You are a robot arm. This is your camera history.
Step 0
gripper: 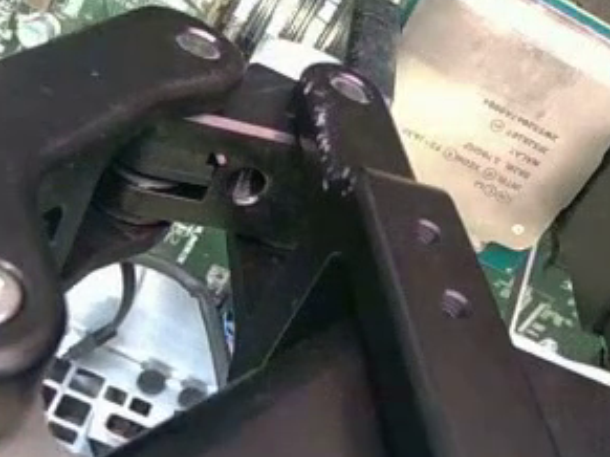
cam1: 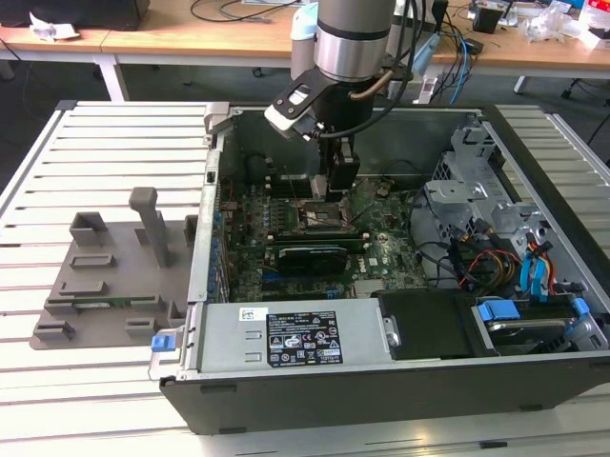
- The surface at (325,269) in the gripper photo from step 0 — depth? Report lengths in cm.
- 9.1 cm
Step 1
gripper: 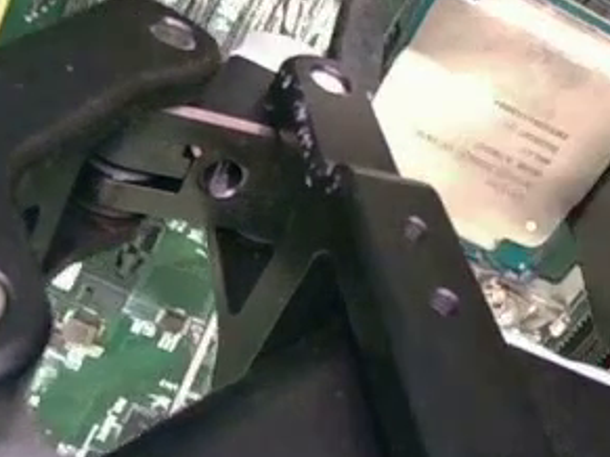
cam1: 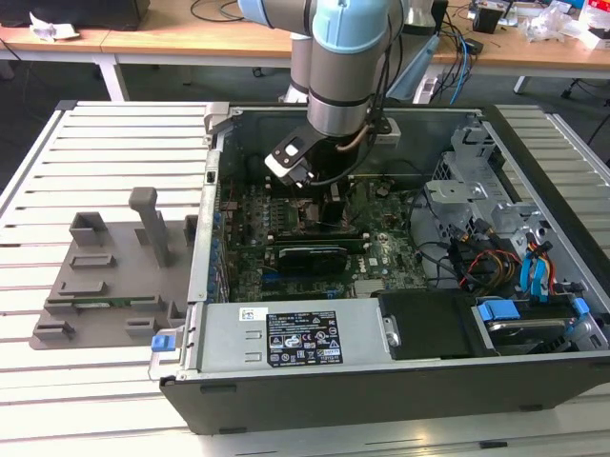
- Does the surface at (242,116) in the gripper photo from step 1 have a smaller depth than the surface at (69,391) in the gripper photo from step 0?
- yes
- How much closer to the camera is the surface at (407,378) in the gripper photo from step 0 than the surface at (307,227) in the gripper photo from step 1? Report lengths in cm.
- 2.9 cm
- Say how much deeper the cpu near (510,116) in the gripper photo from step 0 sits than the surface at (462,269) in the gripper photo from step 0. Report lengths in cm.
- 5.7 cm
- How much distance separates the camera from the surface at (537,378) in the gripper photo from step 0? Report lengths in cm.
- 8.4 cm
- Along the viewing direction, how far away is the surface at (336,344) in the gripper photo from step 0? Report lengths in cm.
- 7.8 cm
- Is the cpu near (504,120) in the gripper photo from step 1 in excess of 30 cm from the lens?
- no
